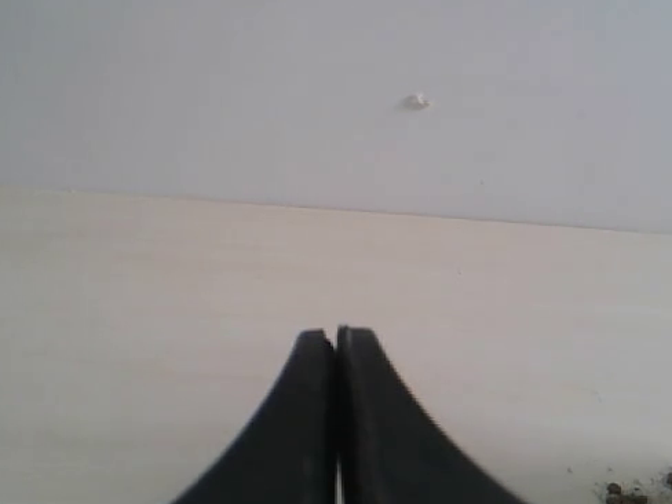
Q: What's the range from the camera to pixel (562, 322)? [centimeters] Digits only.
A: 54.2
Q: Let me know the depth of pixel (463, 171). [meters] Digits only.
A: 0.685
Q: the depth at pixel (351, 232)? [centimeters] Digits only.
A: 65.3
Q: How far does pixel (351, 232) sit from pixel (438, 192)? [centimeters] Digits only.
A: 10.8
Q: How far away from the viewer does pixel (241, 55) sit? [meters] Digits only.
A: 0.618
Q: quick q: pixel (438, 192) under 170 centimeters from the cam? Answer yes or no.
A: yes
